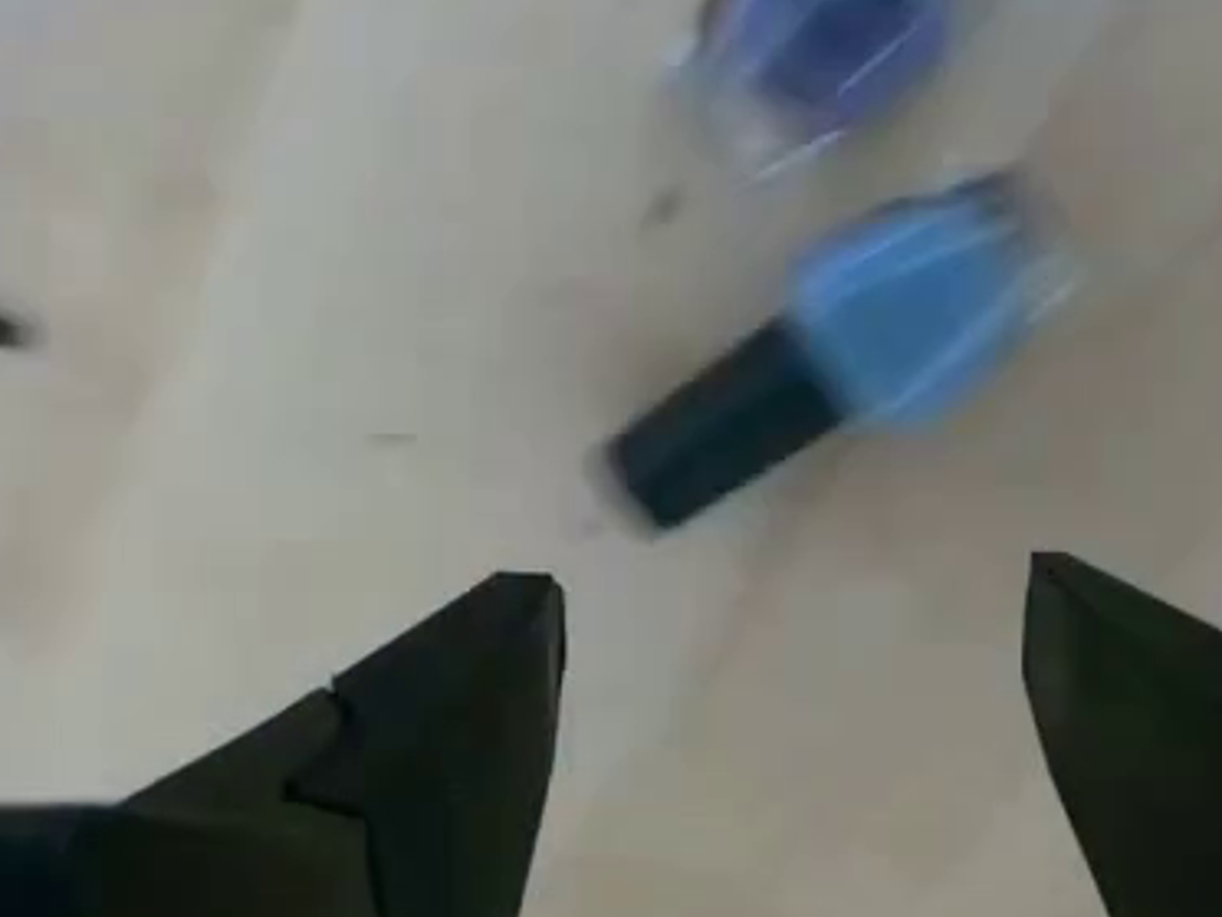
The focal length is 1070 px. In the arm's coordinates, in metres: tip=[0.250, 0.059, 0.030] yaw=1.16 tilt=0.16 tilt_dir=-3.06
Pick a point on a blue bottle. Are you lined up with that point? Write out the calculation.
Blue bottle: at (862, 353)
Spot straight below the gripper: (784, 476)
Offset right in the picture ≈ 0.009 m
Offset up in the picture ≈ 0.020 m
Picture right, in the arm's axes = (cos(yaw), sin(yaw)) = (cos(1.16), sin(1.16)) = (0.399, 0.917)
Picture up, in the arm's axes = (-sin(yaw), cos(yaw)) = (-0.917, 0.399)
Move = offset right * picture right + offset up * picture up = 0.009 * (0.399, 0.917) + 0.020 * (-0.917, 0.399) = (-0.015, 0.016) m
Goal = tip + move = (0.250, 0.059) + (-0.015, 0.016) = (0.235, 0.075) m
Distance to move = sqrt((-0.015)^2 + 0.016^2) = 0.022 m
Lined up (within 0.02 m)? 0.022 >= 0.02, so no
